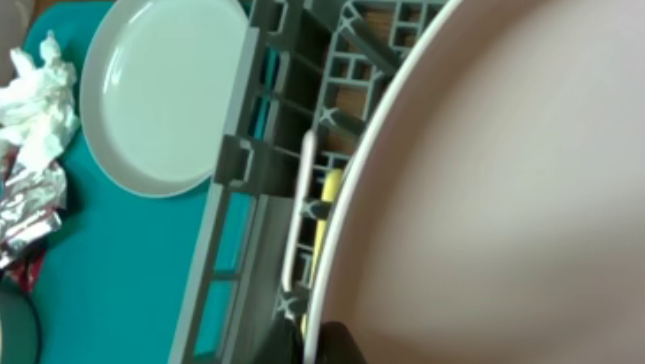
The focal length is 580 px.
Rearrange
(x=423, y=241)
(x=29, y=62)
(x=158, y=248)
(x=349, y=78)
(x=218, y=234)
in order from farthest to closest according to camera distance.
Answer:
1. (x=29, y=62)
2. (x=158, y=248)
3. (x=349, y=78)
4. (x=218, y=234)
5. (x=423, y=241)

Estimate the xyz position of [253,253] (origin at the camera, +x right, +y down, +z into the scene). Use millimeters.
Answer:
(-43, 44, 362)

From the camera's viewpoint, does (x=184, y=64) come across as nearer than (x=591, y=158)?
No

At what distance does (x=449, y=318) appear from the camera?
0.13 metres

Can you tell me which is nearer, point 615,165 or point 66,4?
point 615,165

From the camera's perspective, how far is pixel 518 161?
0.428 ft

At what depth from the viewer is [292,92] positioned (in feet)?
1.19

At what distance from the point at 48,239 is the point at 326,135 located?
0.994 ft

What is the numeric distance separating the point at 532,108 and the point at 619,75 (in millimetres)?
24

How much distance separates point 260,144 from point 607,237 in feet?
0.75

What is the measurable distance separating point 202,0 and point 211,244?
23.2 cm

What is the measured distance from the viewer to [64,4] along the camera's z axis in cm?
54.7

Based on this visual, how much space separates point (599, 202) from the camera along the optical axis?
0.14m

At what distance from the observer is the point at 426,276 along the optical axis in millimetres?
123

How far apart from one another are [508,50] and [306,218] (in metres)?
0.27

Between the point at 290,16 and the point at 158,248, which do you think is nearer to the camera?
the point at 290,16

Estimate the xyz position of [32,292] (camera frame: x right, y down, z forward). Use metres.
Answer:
(-0.266, 0.101, 0.525)

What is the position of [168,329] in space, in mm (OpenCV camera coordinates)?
(-120, 115, 453)

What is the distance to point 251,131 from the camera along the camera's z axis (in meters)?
0.34

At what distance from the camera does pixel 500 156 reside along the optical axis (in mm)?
129

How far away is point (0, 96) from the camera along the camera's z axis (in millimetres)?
505

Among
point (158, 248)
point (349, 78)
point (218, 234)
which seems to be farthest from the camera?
point (158, 248)

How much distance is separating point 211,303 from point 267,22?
0.22m
